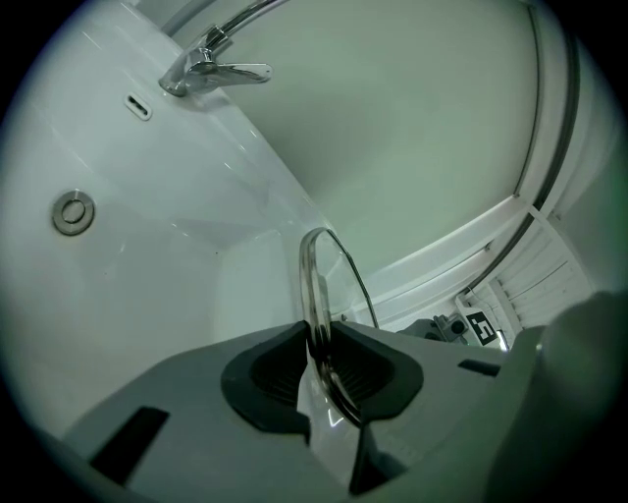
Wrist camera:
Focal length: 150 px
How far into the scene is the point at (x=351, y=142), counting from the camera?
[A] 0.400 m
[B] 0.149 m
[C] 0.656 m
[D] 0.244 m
[A]
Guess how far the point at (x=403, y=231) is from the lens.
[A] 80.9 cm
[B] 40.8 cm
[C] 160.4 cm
[A]
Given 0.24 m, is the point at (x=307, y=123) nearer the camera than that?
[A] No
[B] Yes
[A]
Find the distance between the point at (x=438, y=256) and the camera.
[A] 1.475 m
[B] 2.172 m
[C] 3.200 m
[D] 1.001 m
[D]
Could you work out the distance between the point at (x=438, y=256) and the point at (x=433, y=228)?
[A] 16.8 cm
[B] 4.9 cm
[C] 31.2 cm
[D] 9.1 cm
[C]
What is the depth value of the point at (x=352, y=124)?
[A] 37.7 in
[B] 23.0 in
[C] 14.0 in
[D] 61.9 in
[C]
